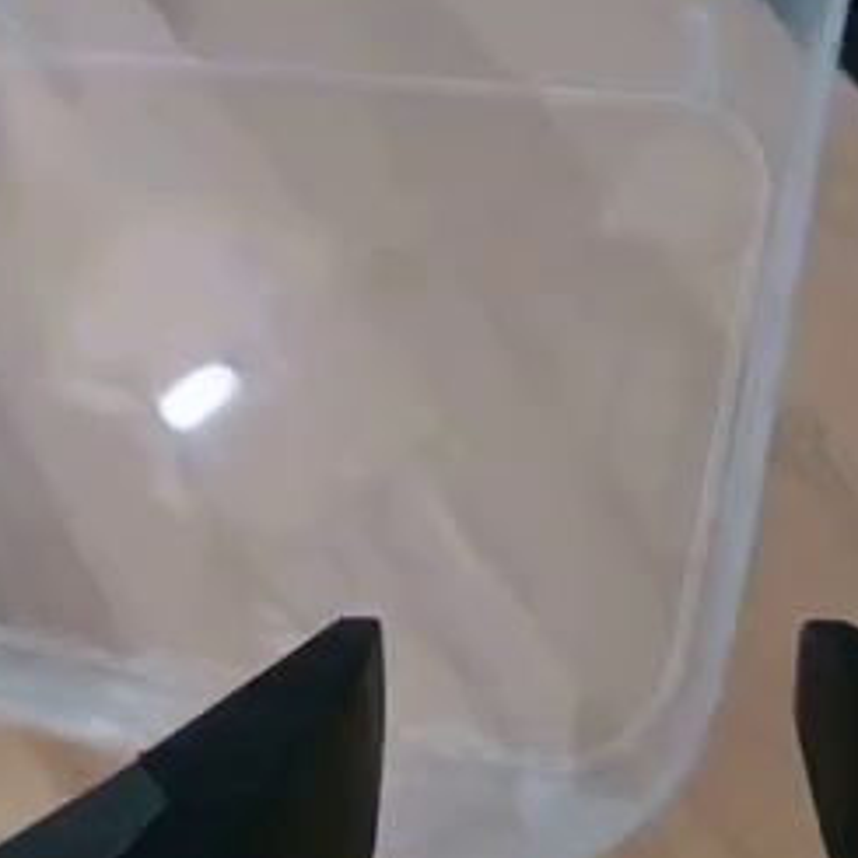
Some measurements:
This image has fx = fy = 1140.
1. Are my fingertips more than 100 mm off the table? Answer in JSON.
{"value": false}
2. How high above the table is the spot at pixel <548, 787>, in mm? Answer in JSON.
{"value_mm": 0}
